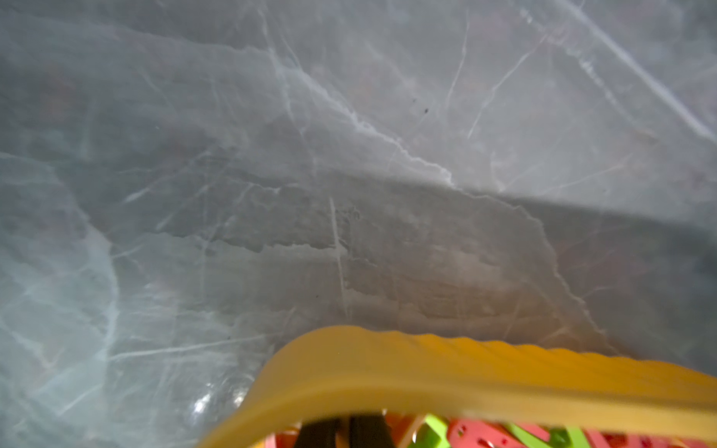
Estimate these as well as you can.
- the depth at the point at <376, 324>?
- I'd estimate 4.7 in.
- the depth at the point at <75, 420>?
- I'd estimate 4.0 in.
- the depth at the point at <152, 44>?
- I'd estimate 4.2 in.
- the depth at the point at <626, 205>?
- I'd estimate 5.4 in.
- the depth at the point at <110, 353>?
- I'd estimate 4.1 in.
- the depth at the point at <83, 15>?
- I'd estimate 4.0 in.
